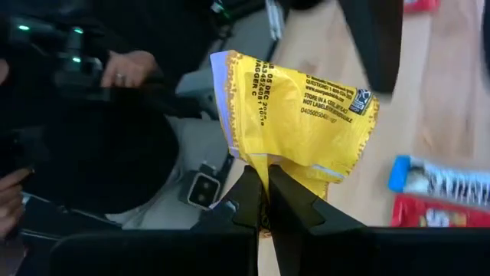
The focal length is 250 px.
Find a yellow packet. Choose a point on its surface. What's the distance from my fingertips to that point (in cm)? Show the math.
Where the fingertips would meet: at (267, 179), depth ≈ 10.9 cm
Yellow packet: at (298, 115), depth ≈ 9.9 cm
Forward = object depth - fingertip depth = 9.9 - 10.9 = -1.0 cm
Right of the fingertips ≈ 1.1 cm
Down from the fingertips ≈ -2.7 cm
Straight-line distance = √(forward² + right² + down²) = √((-1.0)² + 1.1² + (-2.7)²) = 3.1 cm
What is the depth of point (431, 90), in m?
0.25
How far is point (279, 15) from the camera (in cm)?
46.6
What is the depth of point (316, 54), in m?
0.38
